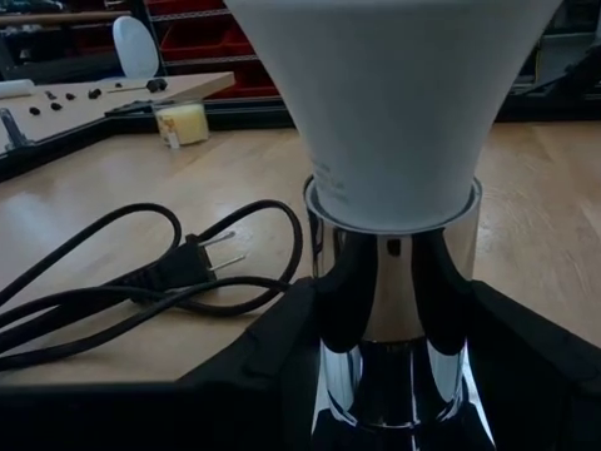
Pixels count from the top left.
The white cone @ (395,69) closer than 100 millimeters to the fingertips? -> Yes
